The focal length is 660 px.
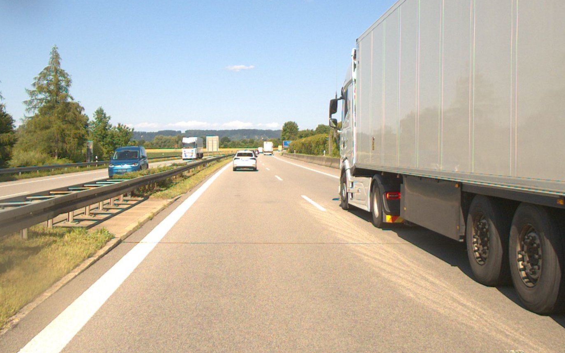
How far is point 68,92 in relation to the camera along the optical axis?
2694 inches

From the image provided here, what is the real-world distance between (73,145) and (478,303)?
64.5 metres

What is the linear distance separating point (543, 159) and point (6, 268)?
5910 millimetres

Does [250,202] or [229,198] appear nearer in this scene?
[250,202]

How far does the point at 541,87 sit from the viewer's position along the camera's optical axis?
620cm

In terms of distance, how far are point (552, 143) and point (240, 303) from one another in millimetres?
3231

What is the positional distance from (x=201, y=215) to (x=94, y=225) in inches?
136

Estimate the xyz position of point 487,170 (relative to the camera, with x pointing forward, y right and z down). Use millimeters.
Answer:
(7463, 2275, -60)

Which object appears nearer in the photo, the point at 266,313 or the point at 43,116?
the point at 266,313

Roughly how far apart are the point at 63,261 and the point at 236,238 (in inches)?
143

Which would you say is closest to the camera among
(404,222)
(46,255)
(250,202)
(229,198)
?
(46,255)

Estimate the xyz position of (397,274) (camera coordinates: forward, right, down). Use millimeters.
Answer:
(8219, 1403, 1141)

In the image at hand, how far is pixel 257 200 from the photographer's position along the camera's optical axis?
19876mm

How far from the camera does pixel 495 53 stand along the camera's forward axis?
7262mm

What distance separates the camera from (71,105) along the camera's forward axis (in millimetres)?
67579

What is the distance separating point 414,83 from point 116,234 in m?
5.34

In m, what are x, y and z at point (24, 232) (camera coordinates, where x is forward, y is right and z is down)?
(9.77, -3.84, 0.79)

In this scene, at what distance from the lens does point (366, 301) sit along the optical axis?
22.4 feet

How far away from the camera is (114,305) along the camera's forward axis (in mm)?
6394

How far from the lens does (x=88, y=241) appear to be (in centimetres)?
986

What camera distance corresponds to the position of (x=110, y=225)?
12162mm

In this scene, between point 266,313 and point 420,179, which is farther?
point 420,179

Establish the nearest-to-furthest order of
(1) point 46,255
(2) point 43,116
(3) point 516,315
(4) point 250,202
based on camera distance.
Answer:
1. (3) point 516,315
2. (1) point 46,255
3. (4) point 250,202
4. (2) point 43,116
